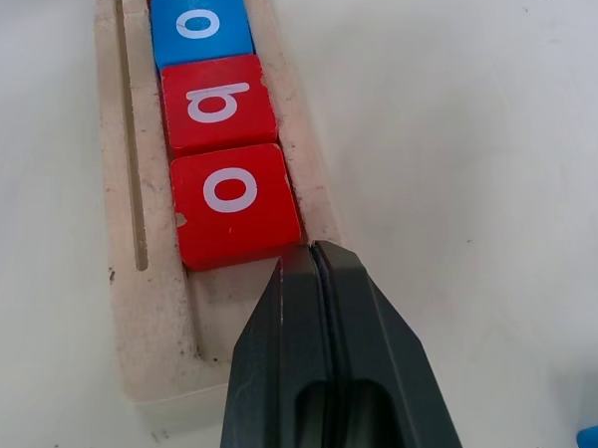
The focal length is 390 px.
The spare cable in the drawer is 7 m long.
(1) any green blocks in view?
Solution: No, there aren't any green blocks in view.
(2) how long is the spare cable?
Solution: 7 m
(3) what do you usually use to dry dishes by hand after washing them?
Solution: a dish towel
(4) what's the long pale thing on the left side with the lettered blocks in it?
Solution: a wooden tray
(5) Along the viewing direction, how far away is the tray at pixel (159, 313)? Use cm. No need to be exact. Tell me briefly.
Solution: 9cm.
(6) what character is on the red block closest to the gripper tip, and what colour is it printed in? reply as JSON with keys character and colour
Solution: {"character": "o", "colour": "white"}
